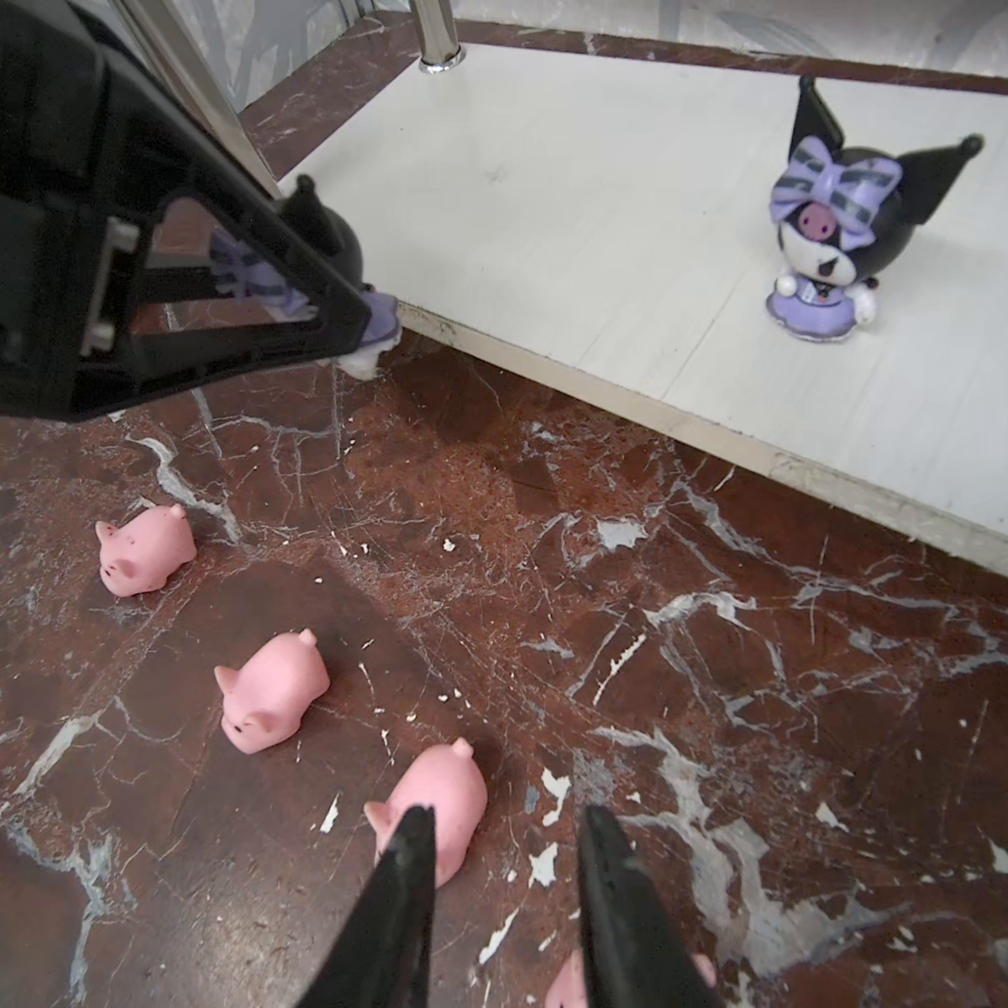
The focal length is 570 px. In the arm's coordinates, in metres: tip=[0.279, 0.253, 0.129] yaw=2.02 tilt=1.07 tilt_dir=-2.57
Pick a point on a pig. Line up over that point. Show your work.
Pig: at (445, 780)
Going straight down, the gripper lands at: (572, 872)
Offset right in the image ≈ -0.038 m
Offset up in the image ≈ 0.025 m
Image right, in the arm's axes = (cos(yaw), sin(yaw)) = (cos(2.02), sin(2.02)) = (-0.434, 0.901)
Image up, in the arm's axes = (-sin(yaw), cos(yaw)) = (-0.901, -0.434)
Move = offset right * image right + offset up * image up = -0.038 * (-0.434, 0.901) + 0.025 * (-0.901, -0.434) = (-0.006, -0.045) m
Goal = tip + move = (0.279, 0.253) + (-0.006, -0.045) = (0.273, 0.208) m
Length of the move = sqrt((-0.006)^2 + (-0.045)^2) = 0.045 m
Lined up before the move (within 0.02 m)? 0.045 >= 0.02, so no
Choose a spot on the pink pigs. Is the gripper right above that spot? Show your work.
Pink pigs: at (274, 690)
Going straight down, the gripper lands at: (572, 872)
Offset right in the image ≈ -0.110 m
Offset up in the image ≈ 0.058 m
Image right, in the arm's axes = (cos(yaw), sin(yaw)) = (cos(2.02), sin(2.02)) = (-0.434, 0.901)
Image up, in the arm's axes = (-sin(yaw), cos(yaw)) = (-0.901, -0.434)
Move = offset right * image right + offset up * image up = -0.110 * (-0.434, 0.901) + 0.058 * (-0.901, -0.434) = (-0.005, -0.124) m
Goal = tip + move = (0.279, 0.253) + (-0.005, -0.124) = (0.274, 0.129) m
Length of the move = sqrt((-0.005)^2 + (-0.124)^2) = 0.124 m
Lined up (within 0.02 m)? 0.124 >= 0.02, so no
